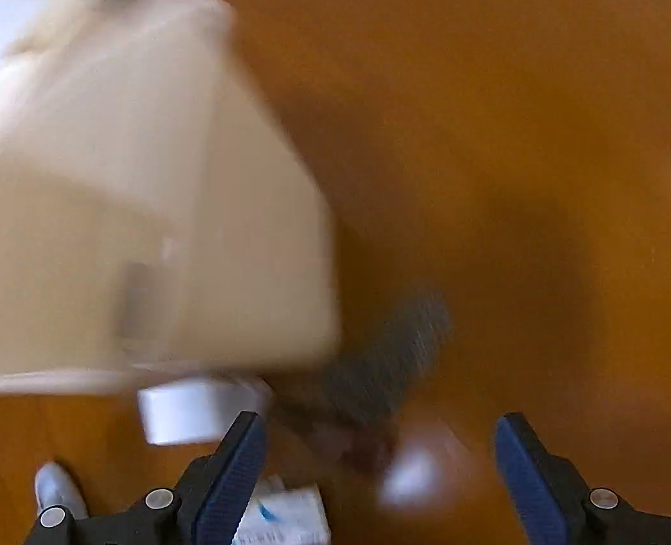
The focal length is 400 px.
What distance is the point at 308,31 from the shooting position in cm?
49.1

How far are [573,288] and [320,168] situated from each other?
284 millimetres

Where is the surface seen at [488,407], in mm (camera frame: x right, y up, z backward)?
(133, -117, -312)

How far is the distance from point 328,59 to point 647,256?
439 mm

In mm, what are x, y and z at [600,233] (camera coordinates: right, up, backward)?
(253, 45, -319)

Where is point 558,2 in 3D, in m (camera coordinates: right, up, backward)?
(0.299, 0.404, -0.401)

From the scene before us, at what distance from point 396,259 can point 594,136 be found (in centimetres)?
26.2

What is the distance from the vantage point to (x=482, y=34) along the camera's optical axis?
0.41 m

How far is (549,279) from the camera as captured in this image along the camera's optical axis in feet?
1.06

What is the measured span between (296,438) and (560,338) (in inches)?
10.43

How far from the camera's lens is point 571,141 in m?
0.35

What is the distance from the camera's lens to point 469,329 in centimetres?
33.5

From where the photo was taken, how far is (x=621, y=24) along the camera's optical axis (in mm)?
368

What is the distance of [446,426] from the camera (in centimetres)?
31.8

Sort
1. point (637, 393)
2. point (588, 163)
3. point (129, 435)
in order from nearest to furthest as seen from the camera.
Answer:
1. point (637, 393)
2. point (588, 163)
3. point (129, 435)

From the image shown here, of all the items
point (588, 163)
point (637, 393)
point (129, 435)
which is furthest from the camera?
point (129, 435)

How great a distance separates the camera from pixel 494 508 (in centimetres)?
28.6

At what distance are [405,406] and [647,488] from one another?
261 mm

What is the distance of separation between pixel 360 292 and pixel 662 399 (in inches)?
12.46

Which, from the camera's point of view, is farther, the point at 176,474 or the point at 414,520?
the point at 176,474

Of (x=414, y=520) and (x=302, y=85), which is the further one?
(x=302, y=85)

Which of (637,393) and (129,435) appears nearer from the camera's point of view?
(637,393)

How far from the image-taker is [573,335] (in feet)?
1.00
